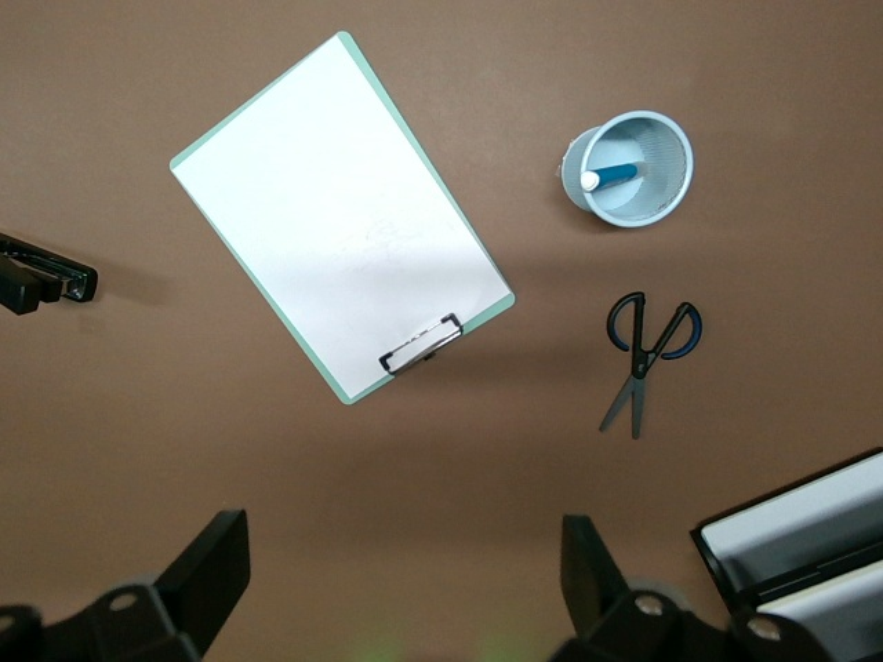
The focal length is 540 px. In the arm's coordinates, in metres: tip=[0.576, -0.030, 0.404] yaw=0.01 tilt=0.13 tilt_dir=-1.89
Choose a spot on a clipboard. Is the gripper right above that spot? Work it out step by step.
Clipboard: pixel (318, 185)
Spot straight below the gripper: (446, 299)
Offset right in the image ~ -0.128 m
Offset up in the image ~ 0.116 m
Image right, in the arm's axes = (cos(yaw), sin(yaw)) = (cos(0.01), sin(0.01)) = (1.000, 0.010)
Image up, in the arm's axes = (-sin(yaw), cos(yaw)) = (-0.010, 1.000)
Move = offset right * image right + offset up * image up = -0.128 * (1.000, 0.010) + 0.116 * (-0.010, 1.000) = (-0.129, 0.115) m
New position = tip + move = (0.576, -0.030) + (-0.129, 0.115) = (0.447, 0.085) m
Length of the move = sqrt((-0.129)**2 + 0.115**2) = 0.173 m
Lined up (within 0.02 m)? 0.173 >= 0.02, so no
